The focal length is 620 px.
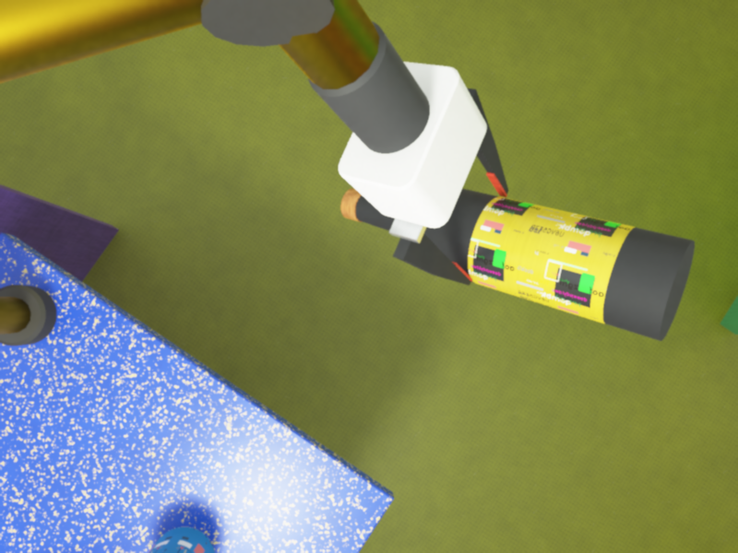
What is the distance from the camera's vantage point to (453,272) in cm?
47.9

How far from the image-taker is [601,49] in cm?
154.3

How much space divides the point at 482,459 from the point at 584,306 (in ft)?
3.624

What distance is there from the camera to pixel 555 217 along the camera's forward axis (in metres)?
0.476

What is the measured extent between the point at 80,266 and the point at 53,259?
0.449 feet

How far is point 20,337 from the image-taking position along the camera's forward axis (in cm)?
70.4

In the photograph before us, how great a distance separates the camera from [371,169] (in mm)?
362

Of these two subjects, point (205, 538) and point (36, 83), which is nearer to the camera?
point (205, 538)

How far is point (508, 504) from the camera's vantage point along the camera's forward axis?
147.2 cm

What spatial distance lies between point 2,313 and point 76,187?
0.926m

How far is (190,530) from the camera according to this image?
71.9 centimetres

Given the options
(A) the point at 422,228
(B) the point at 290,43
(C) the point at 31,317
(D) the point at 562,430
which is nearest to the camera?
(B) the point at 290,43

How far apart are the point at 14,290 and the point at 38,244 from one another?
53.3cm

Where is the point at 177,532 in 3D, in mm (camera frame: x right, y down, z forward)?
(-220, 294, 710)

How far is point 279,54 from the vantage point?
1514 mm

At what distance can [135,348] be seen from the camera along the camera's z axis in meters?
0.742

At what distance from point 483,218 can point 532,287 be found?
0.218 ft

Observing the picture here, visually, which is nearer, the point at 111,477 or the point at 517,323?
the point at 111,477

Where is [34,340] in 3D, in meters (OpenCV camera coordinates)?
(-0.387, 0.074, 0.716)

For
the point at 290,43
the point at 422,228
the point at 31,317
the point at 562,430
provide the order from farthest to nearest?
the point at 562,430 > the point at 31,317 > the point at 422,228 > the point at 290,43

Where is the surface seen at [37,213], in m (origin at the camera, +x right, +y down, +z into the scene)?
(-0.597, -0.114, 1.113)

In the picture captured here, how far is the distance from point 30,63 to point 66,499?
2.139 feet
